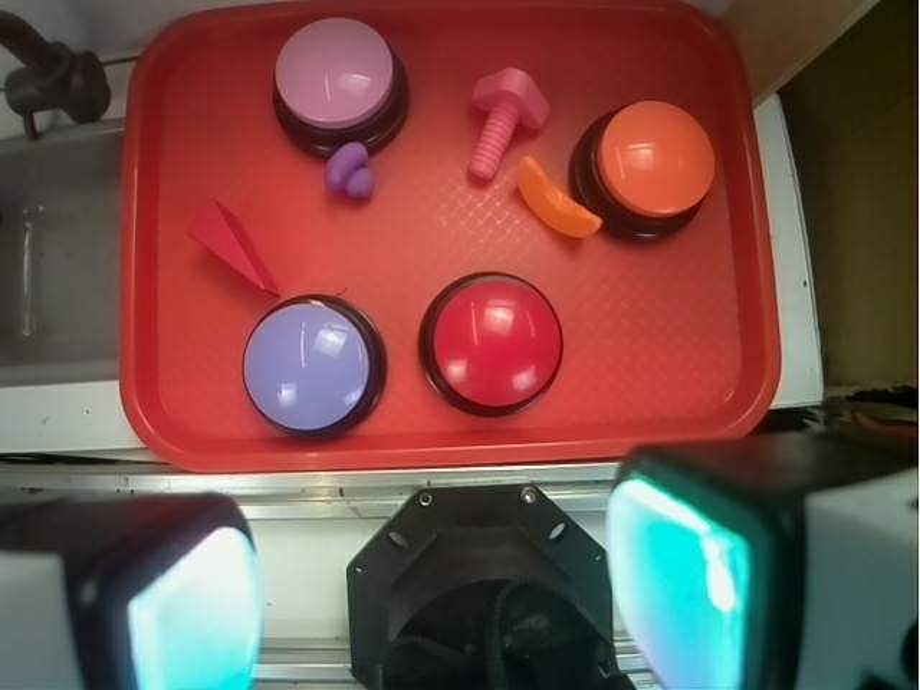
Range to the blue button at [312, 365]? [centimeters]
About 26.3 cm.

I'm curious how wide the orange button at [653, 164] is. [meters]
About 0.073 m.

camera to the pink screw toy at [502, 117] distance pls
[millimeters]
About 285 mm.

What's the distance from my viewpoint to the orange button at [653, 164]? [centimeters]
About 27.7 cm.

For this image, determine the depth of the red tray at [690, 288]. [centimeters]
About 30.3 cm.

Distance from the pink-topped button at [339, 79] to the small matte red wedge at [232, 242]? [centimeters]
About 11.6 cm.

